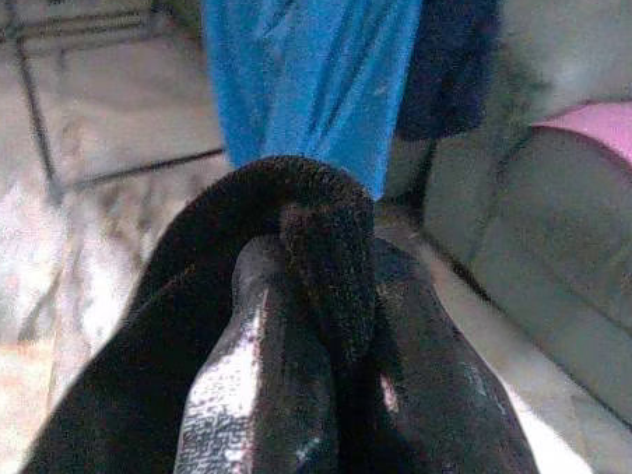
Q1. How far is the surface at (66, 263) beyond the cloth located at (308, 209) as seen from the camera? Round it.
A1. ~102 cm

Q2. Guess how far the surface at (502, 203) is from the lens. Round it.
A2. ~101 cm

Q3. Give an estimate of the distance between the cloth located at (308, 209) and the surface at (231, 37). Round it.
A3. ~91 cm

